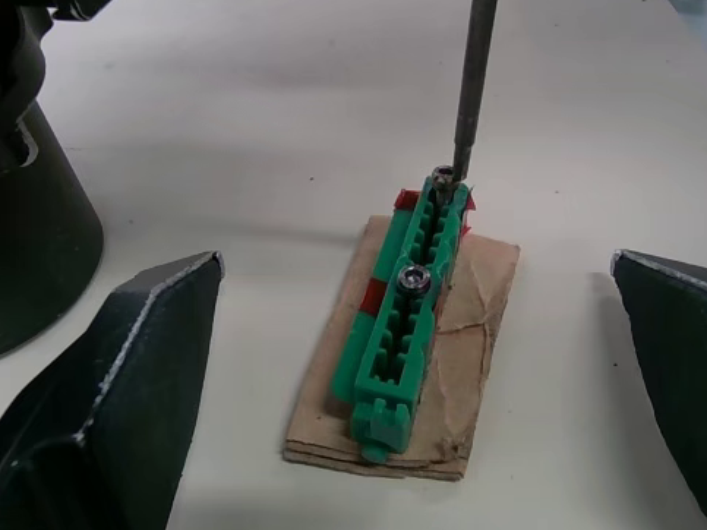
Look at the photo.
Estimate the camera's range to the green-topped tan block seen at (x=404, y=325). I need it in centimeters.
approx. 8.8 centimeters
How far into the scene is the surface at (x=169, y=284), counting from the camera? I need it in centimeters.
approx. 8.3 centimeters
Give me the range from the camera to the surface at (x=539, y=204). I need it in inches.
approx. 4.5 inches
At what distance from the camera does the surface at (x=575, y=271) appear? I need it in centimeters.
approx. 10.4 centimeters
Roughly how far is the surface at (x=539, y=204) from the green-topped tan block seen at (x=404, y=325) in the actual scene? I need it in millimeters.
approx. 45 millimeters
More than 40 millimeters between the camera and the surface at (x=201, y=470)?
yes
